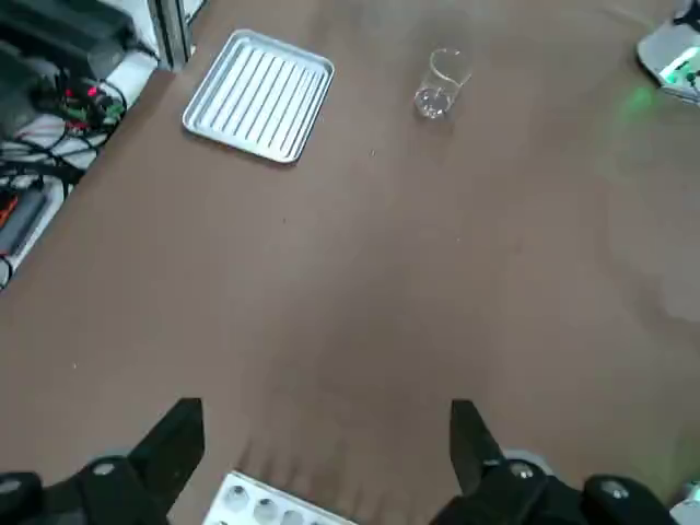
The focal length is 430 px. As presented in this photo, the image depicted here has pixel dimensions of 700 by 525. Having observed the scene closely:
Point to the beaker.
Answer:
(440, 83)

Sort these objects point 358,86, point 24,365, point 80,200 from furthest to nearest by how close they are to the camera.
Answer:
point 358,86
point 80,200
point 24,365

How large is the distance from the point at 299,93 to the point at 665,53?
87.0cm

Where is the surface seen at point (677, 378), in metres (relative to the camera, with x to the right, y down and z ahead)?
(0.537, 0.182, 0.694)

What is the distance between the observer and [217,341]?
1.864 feet

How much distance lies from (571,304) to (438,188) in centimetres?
29.8

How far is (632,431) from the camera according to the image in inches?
25.26

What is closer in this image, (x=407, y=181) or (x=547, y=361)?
(x=547, y=361)

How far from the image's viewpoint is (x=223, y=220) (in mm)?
638

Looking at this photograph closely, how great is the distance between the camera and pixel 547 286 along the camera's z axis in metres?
0.712

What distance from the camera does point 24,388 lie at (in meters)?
0.501

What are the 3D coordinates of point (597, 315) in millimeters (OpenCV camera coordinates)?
(414, 79, 710)

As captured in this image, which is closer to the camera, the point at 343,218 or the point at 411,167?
the point at 343,218

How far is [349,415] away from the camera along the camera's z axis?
56.7cm

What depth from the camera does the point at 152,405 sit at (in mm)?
522

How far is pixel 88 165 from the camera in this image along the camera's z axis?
628mm

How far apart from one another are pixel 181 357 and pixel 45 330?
6.64 inches

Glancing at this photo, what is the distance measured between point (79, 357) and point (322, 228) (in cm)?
37.0
